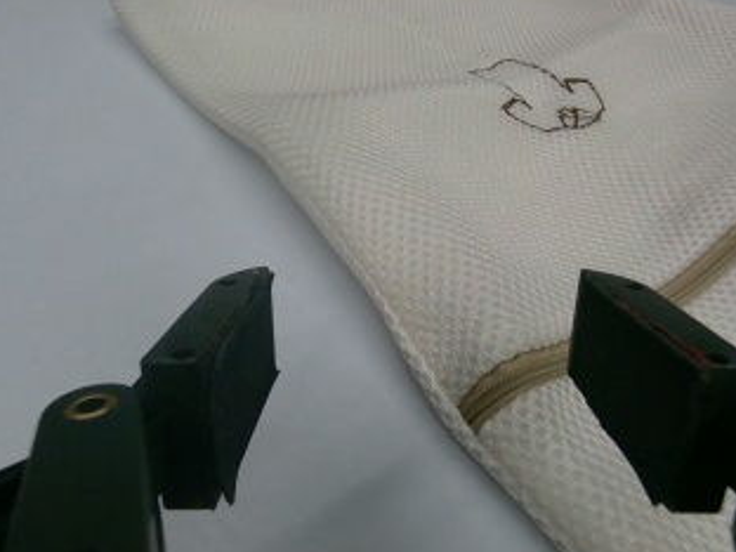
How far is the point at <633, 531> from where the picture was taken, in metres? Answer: ~0.114 metres.
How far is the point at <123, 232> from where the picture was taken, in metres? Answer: ~0.190 metres.
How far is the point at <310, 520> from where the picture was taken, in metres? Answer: ~0.132 metres.
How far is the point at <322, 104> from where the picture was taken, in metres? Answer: ~0.228 metres.
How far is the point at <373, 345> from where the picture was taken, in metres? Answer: ~0.167 metres.
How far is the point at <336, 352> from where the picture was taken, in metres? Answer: ~0.164 metres.
